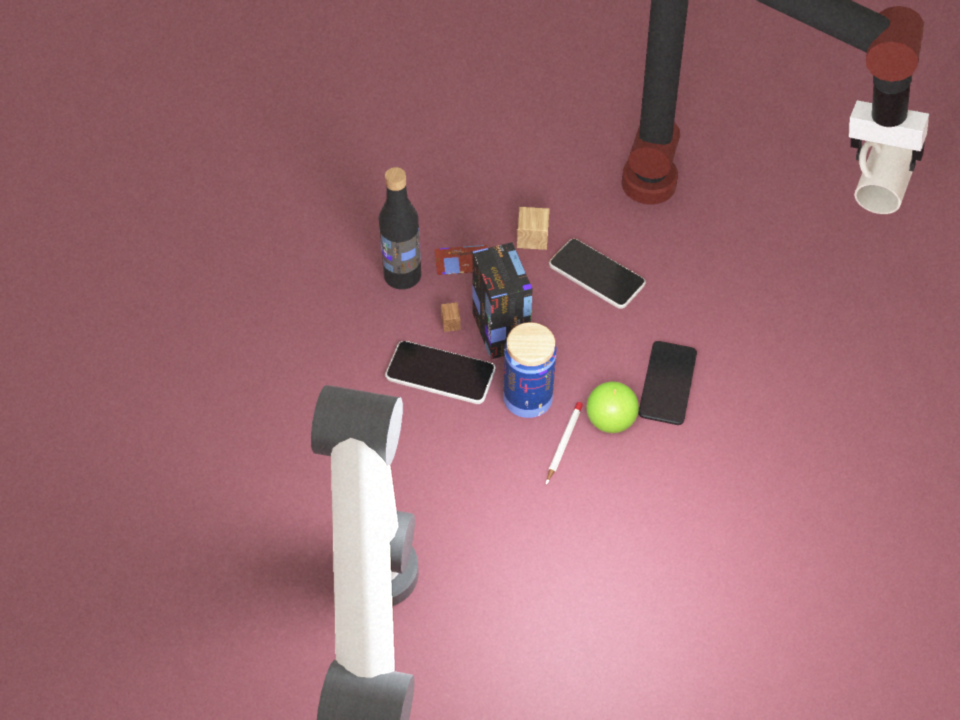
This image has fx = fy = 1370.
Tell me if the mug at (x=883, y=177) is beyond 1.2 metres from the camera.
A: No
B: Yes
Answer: B
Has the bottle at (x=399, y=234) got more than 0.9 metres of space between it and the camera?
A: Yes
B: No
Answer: A
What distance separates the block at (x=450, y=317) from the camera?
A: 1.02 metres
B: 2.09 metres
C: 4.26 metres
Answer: B
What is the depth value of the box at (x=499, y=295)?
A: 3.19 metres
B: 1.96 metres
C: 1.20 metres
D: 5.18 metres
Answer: B
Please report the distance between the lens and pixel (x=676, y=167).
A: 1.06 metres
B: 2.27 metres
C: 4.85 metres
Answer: B
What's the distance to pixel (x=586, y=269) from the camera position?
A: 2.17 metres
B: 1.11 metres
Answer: A
